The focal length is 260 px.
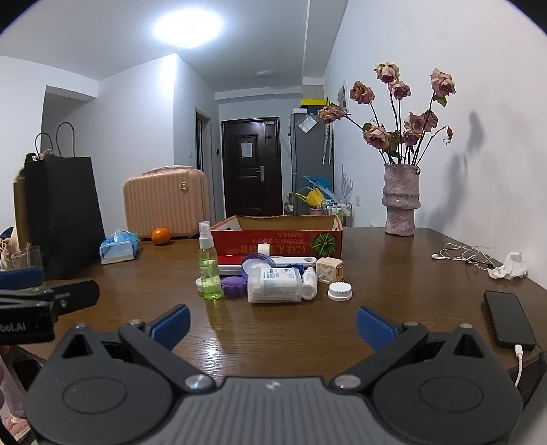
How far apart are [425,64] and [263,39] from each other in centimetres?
261.7

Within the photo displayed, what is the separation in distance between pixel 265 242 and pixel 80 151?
12.639ft

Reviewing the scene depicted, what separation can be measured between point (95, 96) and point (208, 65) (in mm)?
1764

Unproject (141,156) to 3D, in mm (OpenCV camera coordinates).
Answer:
(-1705, -1137, 2800)

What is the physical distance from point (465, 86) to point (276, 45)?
3020mm

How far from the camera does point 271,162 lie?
4900mm

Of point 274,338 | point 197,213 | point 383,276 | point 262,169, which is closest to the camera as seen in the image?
point 274,338

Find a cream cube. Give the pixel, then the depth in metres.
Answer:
(330, 270), 0.450 metres

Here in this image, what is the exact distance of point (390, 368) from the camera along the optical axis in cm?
6.6

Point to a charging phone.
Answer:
[509,323]

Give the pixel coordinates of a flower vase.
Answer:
[400,202]

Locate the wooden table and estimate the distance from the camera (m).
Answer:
(273, 328), 0.329 m

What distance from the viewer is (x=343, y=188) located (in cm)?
267.4

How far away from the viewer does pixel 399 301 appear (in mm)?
375

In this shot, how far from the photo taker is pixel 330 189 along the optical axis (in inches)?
119.09

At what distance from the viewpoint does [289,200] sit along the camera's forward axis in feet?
15.225

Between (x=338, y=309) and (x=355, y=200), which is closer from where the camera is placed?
(x=338, y=309)

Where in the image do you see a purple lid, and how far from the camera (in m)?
(233, 284), 0.428 m

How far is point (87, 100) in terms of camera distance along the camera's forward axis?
254.6 cm

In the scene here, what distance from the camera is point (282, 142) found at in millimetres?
4771

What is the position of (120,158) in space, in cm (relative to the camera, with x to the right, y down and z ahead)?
(-204.4, -115.2, 280.8)

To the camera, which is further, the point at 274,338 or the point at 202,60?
the point at 202,60

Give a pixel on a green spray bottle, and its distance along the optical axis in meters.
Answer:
(209, 270), 0.401 meters
